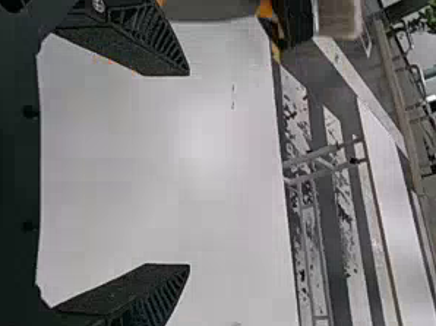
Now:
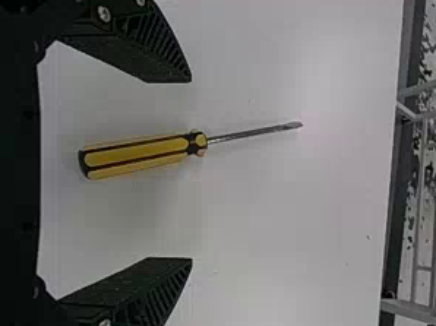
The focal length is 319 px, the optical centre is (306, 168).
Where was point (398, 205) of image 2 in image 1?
hidden
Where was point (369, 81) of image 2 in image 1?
[273, 251]
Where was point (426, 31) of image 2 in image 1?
[285, 101]
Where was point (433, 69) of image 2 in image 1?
[296, 132]
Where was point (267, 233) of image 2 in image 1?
out of view
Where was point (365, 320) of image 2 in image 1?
out of view
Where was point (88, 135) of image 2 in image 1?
out of view
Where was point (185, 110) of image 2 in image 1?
out of view
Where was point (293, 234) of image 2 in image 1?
out of view
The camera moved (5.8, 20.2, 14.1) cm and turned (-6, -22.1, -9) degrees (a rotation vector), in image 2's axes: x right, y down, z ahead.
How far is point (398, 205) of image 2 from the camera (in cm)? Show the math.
In image 1: hidden, so can't triangulate
Depth ≈ 173.7 cm
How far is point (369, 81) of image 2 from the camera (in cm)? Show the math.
In image 1: (273, 251)
Lens distortion: small
Without the rotation = (273, 251) rotated by (6, 22.1, 9) degrees = (387, 221)
Disparity in y = 221 - 81 = 140 px
Pixels from centre = 221 - 168 = 53 px
Depth = (focal length × move down - pixels from centre × move ahead) / disparity = (319 × 20.2 - 53 × 14.1) / 140 = (6443.8 - 747.3) / 140 = 5696.5 / 140 = 40.7 cm
